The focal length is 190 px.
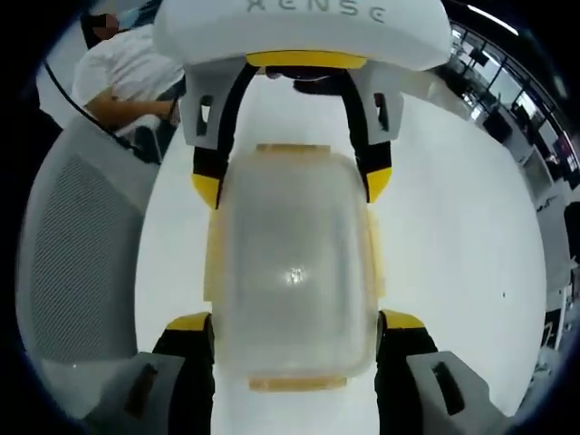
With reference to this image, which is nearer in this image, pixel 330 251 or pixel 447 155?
pixel 330 251

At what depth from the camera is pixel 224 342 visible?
0.403 feet

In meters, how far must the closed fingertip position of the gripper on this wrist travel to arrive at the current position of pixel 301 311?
0.017

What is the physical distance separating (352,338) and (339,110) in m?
0.329

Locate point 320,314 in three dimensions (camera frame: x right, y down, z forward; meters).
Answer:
(0.021, 0.071, 0.137)

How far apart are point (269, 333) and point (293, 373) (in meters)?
0.040

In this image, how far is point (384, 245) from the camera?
200 millimetres

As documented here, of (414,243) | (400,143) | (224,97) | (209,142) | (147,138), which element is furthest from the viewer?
(147,138)

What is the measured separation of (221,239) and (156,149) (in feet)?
1.668

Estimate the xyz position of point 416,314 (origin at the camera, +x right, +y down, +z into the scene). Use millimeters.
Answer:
(143, 105, 171)

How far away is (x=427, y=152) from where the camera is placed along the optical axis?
0.869 ft

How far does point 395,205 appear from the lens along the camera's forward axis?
0.220 m

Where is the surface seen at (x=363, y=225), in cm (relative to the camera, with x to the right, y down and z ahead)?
(6.3, 0.2, 16.3)

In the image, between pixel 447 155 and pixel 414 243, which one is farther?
pixel 447 155

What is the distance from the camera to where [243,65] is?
0.217ft

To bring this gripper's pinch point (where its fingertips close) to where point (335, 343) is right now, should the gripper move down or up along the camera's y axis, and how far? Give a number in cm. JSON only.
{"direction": "down", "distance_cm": 3.9}

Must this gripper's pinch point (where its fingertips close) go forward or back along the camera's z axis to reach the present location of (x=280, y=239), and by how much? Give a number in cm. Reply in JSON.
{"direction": "forward", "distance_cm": 3.1}

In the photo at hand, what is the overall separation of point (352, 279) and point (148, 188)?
28.5 centimetres

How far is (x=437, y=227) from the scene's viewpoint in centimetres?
21.2

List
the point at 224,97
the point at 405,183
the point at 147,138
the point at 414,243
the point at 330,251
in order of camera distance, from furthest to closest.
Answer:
the point at 147,138, the point at 405,183, the point at 414,243, the point at 330,251, the point at 224,97

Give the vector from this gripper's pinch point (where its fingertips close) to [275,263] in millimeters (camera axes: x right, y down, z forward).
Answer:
(-26, -23, 24)

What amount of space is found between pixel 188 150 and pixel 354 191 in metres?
0.236

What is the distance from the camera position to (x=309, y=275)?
0.488ft

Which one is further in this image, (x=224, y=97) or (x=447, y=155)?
(x=447, y=155)

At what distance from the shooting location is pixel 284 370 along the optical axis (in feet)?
0.387

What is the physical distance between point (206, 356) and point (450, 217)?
326 mm

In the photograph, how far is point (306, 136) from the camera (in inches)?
9.96
